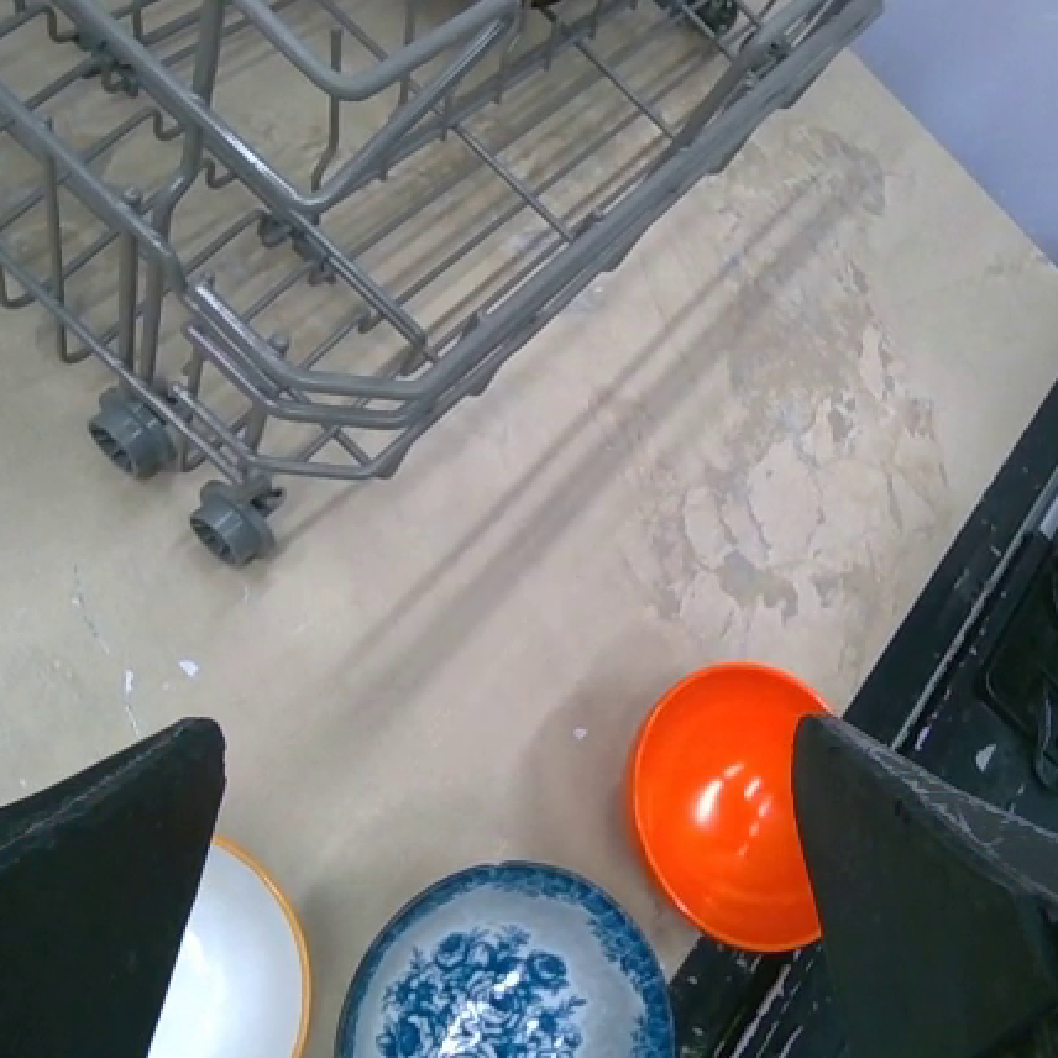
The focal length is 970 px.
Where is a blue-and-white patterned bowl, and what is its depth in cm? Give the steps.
Pixel: (503, 1017)
Opposite edges: (344, 1011), (668, 1011)
Apparent span = 668 - 344 = 324 px
Real span ≈ 11.4 cm
Distance = focal length · real span / apparent span = 970 · 11.4 / 324 = 34.1 cm
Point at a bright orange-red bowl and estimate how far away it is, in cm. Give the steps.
Pixel: (725, 804)
Opposite edges: (721, 942), (730, 662)
Apparent span = √((730 - 721)² + (942 - 662)²) = 280 px
Real span ≈ 11.0 cm
Distance = focal length · real span / apparent span = 970 · 11.0 / 280 = 38.1 cm
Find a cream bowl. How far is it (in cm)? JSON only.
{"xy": [228, 990], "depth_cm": 31.7}
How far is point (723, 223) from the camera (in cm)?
56.8
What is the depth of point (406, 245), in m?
0.471
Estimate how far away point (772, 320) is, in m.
0.557
